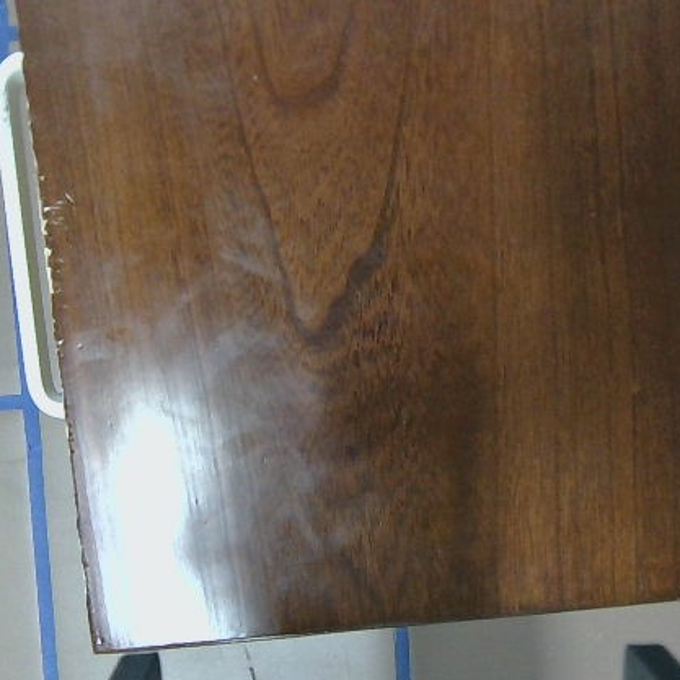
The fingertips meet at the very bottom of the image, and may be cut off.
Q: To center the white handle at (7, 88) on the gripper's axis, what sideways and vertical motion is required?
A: Left: 15.8 cm, up: 17.3 cm.
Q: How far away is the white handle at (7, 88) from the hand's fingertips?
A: Around 30.7 cm.
